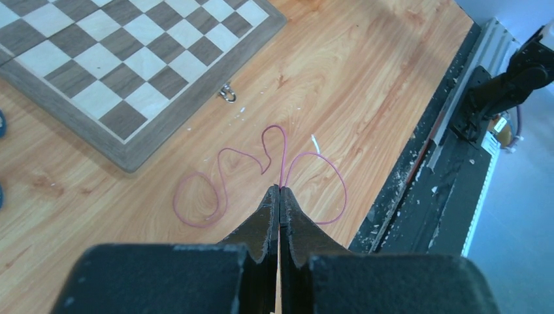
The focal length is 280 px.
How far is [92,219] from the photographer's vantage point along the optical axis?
10.19 inches

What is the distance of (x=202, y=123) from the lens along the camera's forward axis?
32.7 centimetres

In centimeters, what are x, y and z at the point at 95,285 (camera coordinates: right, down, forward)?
(-2.1, 1.4, 3.1)

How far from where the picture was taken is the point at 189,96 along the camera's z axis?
0.997 ft

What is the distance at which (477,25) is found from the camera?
2.190 feet

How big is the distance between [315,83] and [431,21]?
0.352 meters

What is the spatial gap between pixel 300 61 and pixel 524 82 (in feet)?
1.148

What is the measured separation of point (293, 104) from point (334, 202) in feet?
0.459

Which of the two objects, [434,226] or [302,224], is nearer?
[302,224]

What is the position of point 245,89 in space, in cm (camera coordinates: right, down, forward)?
(-4.7, -9.0, 36.1)

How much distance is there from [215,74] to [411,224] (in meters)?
0.327

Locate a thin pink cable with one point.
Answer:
(283, 163)

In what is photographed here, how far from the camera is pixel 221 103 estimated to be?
343 millimetres

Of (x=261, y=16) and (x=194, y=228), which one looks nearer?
(x=194, y=228)

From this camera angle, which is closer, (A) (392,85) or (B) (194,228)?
(B) (194,228)

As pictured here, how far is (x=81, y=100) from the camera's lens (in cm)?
26.2

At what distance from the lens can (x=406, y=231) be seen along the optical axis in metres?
0.388

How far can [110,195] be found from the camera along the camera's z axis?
0.270 meters
